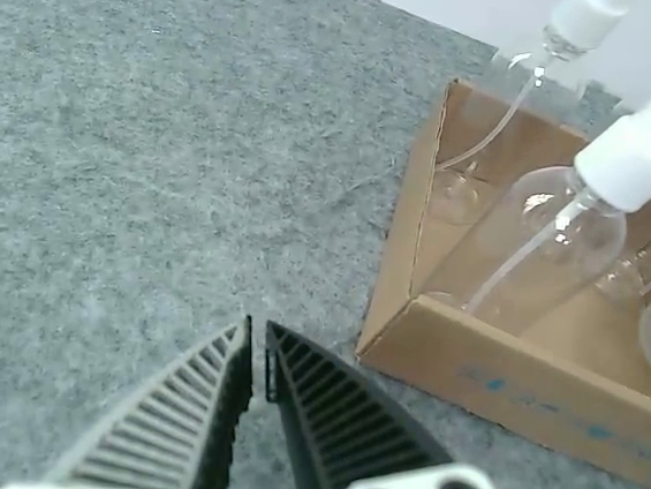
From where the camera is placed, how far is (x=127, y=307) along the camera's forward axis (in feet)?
0.677

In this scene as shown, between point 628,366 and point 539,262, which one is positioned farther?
point 628,366

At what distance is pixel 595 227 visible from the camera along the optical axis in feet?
0.539

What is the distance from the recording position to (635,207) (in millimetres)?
153

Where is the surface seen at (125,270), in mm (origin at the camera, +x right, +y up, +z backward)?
(-83, -11, -215)

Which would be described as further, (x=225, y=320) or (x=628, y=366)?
(x=628, y=366)

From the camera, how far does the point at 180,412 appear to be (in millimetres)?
94

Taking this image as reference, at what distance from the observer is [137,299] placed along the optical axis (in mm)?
209

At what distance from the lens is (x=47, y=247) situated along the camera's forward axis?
21.1 cm

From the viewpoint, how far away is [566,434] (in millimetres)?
212

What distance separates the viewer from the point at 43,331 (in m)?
0.191

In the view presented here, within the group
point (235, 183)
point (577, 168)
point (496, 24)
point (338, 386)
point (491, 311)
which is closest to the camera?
point (338, 386)

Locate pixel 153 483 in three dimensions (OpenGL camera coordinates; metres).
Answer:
(-0.025, -0.035, -0.076)

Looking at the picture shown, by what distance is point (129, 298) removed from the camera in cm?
20.9

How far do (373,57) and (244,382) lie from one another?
0.994ft

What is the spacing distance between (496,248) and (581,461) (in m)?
0.116

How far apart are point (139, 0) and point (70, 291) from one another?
0.686 feet

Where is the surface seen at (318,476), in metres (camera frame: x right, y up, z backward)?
(-0.001, -0.035, -0.078)

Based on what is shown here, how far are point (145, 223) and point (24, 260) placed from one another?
0.050m

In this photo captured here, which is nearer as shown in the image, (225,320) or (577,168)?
(577,168)

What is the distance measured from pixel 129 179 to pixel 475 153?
0.184 meters

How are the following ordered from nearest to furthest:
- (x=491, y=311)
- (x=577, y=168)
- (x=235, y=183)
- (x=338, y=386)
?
(x=338, y=386), (x=577, y=168), (x=491, y=311), (x=235, y=183)

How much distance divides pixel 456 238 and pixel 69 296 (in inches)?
7.59
